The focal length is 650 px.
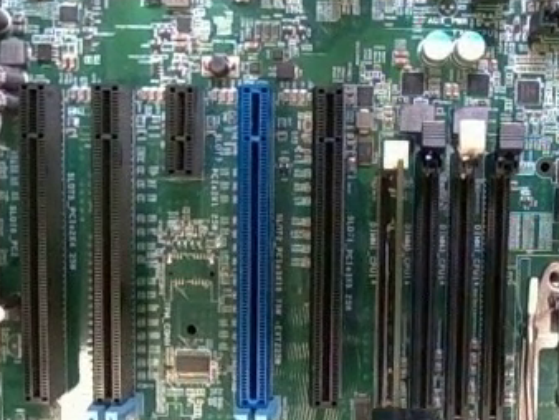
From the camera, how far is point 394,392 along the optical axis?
0.604 feet

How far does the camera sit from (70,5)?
194mm

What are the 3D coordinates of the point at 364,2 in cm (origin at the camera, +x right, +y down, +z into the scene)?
(2.5, -5.9, 18.7)

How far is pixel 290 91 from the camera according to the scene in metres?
0.189

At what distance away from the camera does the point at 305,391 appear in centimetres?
18.8

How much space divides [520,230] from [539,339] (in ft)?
0.106

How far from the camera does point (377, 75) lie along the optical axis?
0.612 ft

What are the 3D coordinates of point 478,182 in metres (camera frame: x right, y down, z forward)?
(0.057, -0.008, 0.181)

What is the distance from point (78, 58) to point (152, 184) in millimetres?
42

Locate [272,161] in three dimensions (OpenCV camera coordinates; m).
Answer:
(-0.002, -0.014, 0.187)

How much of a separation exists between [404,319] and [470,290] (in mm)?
21

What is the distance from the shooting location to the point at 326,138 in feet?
0.605

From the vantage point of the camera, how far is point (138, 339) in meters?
0.194

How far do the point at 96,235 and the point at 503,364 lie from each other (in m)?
0.121

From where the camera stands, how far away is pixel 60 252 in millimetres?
192

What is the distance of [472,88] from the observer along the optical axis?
7.22 inches

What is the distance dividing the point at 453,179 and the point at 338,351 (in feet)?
0.194

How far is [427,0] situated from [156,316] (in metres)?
0.120
